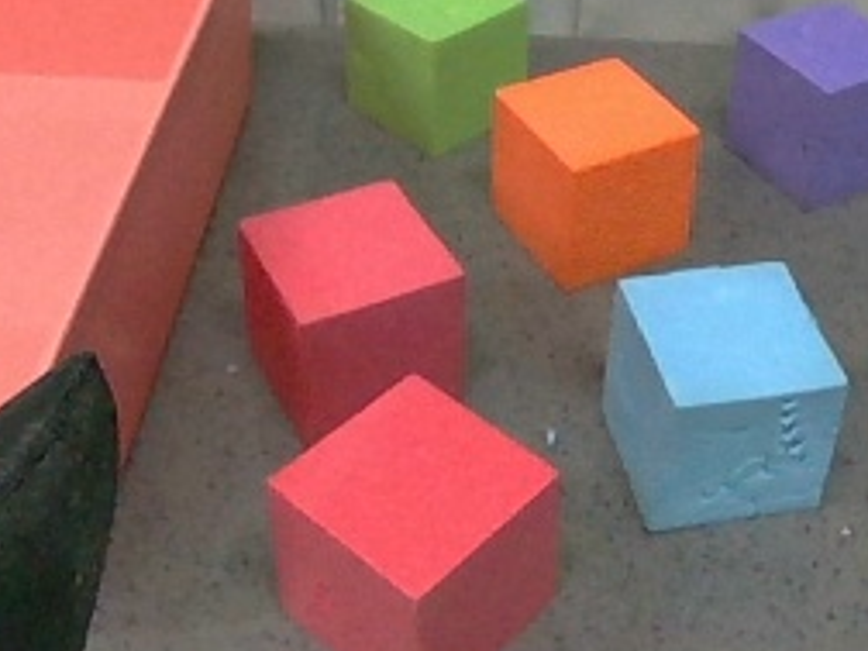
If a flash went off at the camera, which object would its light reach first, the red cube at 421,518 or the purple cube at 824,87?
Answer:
The red cube.
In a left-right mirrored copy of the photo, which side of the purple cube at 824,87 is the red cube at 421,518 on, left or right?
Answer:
Right.
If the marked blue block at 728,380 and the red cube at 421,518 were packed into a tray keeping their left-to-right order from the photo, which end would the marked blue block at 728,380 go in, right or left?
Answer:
Right.
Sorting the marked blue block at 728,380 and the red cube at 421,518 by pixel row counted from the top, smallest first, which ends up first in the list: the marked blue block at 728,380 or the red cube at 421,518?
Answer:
The marked blue block.
